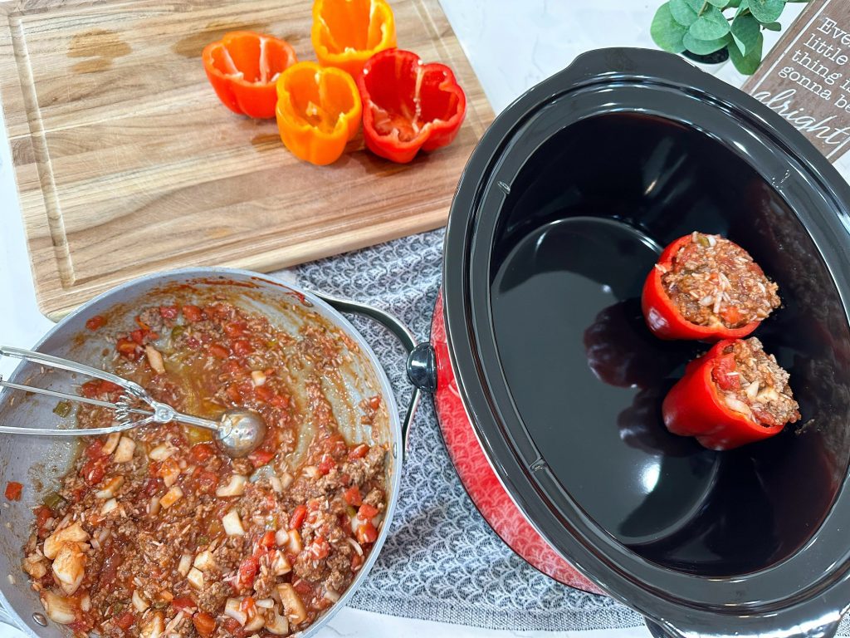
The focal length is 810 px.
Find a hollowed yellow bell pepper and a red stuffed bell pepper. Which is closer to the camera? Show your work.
Hollowed yellow bell pepper: pixel (317, 111), depth ≈ 63.7 cm
Red stuffed bell pepper: pixel (705, 290), depth ≈ 52.8 cm
Depths: 52.8 < 63.7
Answer: red stuffed bell pepper
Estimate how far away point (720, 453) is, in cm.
54.4
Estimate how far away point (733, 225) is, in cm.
55.8
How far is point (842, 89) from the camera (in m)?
0.551
